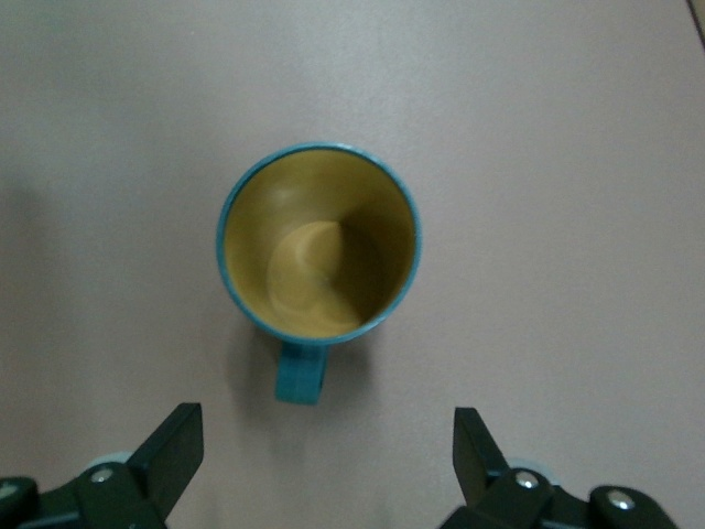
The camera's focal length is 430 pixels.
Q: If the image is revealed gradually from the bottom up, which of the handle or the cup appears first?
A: The handle.
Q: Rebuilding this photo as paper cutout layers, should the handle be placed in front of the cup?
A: Yes.
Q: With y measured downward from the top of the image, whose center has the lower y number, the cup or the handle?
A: The cup.
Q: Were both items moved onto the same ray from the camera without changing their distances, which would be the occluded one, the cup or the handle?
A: The cup.
